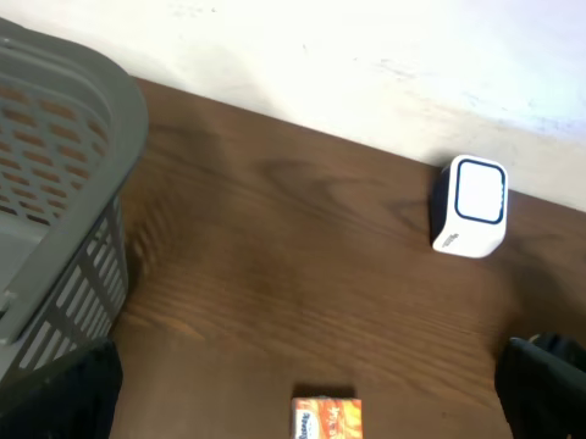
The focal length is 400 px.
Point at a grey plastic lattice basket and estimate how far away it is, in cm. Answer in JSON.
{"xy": [29, 116], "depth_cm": 29.2}
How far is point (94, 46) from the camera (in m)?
0.579
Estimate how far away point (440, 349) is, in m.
0.498
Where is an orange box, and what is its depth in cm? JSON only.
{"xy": [329, 418], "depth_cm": 40.3}
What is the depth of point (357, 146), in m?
0.633
